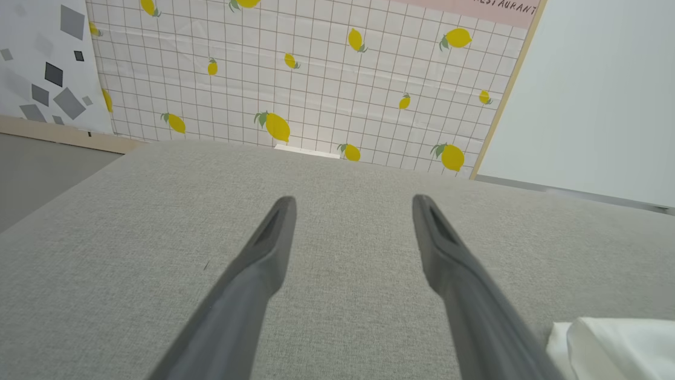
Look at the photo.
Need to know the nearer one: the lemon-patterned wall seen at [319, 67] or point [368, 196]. Point [368, 196], I think.
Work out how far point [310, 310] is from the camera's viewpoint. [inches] 9 in.
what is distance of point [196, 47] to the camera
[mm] Estimated at 846 mm.
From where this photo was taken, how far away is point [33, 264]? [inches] Around 9 in.
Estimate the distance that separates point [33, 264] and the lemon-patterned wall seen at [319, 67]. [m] Looks like 0.77 m.
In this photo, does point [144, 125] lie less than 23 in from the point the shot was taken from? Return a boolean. false
